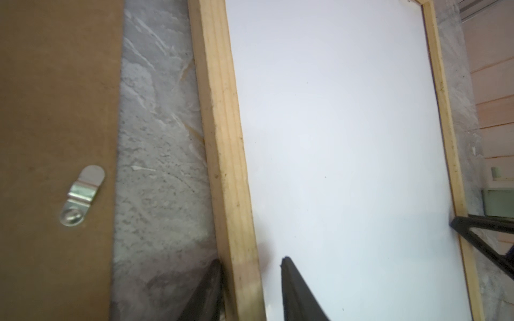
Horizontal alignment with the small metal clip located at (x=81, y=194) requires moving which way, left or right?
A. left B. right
A
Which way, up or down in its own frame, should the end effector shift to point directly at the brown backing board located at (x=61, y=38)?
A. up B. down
A
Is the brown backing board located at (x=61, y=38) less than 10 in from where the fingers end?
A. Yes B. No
A
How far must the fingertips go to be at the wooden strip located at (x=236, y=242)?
2.2 cm
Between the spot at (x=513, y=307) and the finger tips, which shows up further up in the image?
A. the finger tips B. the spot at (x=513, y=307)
A
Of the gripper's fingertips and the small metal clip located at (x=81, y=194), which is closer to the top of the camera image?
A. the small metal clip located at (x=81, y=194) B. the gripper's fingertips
A
